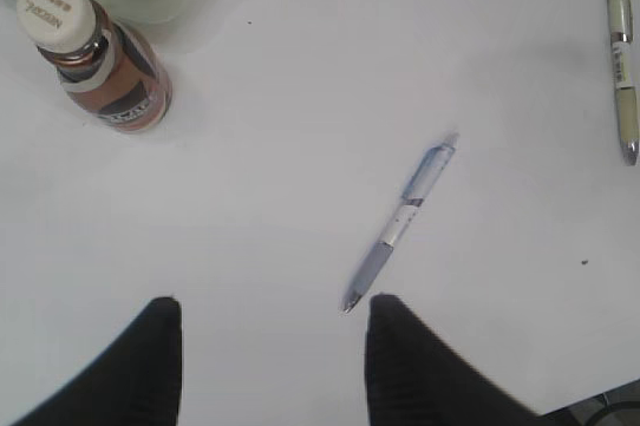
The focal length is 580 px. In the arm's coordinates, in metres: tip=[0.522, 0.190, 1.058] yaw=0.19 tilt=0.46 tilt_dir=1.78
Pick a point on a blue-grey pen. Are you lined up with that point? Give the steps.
Blue-grey pen: at (439, 156)
Going straight down, the gripper lands at: (273, 267)
Gap right in the picture ≈ 0.117 m
Gap up in the picture ≈ 0.079 m
Picture right, in the arm's axes = (cos(yaw), sin(yaw)) = (cos(0.19), sin(0.19)) = (0.982, 0.189)
Picture up, in the arm's axes = (-sin(yaw), cos(yaw)) = (-0.189, 0.982)
Move = gap right · picture right + gap up · picture up = 0.117 · (0.982, 0.189) + 0.079 · (-0.189, 0.982) = (0.100, 0.100) m
Target = tip + move = (0.522, 0.190) + (0.100, 0.100) = (0.622, 0.290) m
Length of the move = √(0.100² + 0.100²) = 0.141 m
Lined up (within 0.02 m)? 0.141 ≥ 0.02, so no
